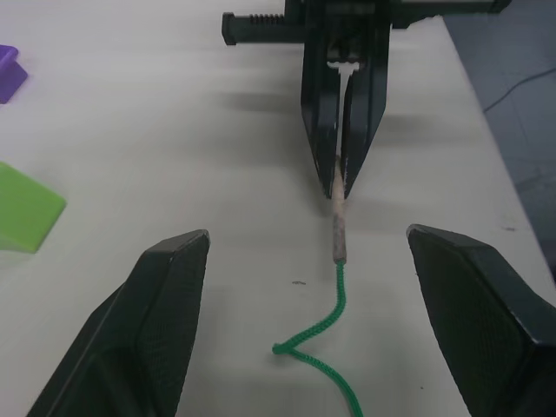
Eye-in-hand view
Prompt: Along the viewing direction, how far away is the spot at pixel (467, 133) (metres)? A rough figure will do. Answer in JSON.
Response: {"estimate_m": 0.18}

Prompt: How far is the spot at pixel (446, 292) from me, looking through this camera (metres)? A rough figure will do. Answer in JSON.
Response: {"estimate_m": 0.08}

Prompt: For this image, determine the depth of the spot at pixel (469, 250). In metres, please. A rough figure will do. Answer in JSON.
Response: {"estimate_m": 0.07}

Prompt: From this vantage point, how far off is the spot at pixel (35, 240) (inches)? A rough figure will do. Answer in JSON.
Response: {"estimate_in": 6}

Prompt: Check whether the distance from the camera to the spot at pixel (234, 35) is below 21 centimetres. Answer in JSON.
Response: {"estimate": true}

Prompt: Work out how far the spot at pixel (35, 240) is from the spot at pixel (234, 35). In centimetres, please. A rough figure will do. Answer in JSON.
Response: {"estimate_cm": 13}

